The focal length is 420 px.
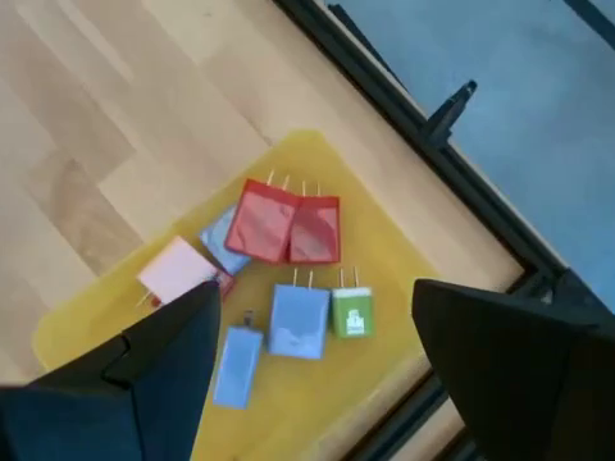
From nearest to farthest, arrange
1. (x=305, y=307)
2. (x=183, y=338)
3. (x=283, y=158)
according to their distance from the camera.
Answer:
(x=183, y=338) < (x=305, y=307) < (x=283, y=158)

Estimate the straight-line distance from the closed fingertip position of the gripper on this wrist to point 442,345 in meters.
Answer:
0.031

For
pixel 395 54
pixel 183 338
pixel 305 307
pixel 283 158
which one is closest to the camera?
pixel 183 338

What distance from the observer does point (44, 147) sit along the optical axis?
35.0cm

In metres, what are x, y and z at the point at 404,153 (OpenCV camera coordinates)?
(0.090, -0.072, 0.394)

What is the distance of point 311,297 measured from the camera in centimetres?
33.6

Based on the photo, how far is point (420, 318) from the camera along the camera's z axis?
104mm

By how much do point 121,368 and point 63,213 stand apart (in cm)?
34.0

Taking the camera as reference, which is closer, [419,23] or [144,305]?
[144,305]

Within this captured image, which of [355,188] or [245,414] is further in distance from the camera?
[355,188]

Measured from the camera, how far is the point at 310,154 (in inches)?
15.05

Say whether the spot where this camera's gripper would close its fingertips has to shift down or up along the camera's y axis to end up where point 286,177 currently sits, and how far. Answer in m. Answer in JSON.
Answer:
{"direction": "up", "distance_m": 0.066}

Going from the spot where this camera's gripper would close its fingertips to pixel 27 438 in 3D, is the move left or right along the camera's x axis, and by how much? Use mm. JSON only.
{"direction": "left", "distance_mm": 29}

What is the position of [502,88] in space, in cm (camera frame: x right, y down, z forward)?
(63.0, -45.8, 137.8)

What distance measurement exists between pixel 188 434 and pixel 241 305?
276 millimetres

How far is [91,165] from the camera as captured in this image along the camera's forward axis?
35.3cm

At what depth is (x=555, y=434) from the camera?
0.063 m

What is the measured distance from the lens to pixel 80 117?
358 millimetres

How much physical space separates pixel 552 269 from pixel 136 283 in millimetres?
363

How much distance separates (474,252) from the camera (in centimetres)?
38.9

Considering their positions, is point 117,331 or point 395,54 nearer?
point 117,331

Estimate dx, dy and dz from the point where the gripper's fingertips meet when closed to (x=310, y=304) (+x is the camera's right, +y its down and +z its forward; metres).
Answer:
(-0.002, 0.041, 0.225)

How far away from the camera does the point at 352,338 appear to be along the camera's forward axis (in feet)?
1.191

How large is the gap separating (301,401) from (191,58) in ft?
1.057

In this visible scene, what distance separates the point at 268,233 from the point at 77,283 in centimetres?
17.2

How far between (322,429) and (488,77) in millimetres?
1351

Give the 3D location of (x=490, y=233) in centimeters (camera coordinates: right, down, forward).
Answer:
(16.8, 0.3, 39.4)
